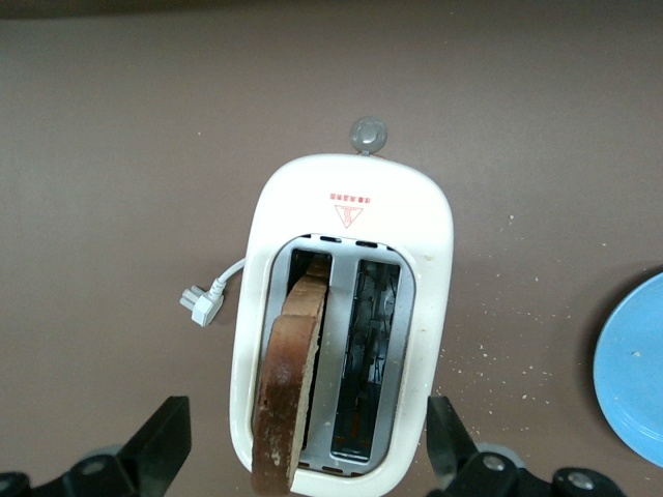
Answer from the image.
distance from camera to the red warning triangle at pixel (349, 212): 23.6 centimetres.
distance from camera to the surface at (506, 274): 38.6 centimetres.
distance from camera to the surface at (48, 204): 43.2 centimetres.
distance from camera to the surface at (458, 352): 39.7 centimetres.
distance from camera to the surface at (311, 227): 24.0 centimetres.
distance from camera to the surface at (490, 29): 36.9 centimetres.
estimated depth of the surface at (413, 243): 23.3 centimetres.
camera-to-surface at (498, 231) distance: 38.3 centimetres.
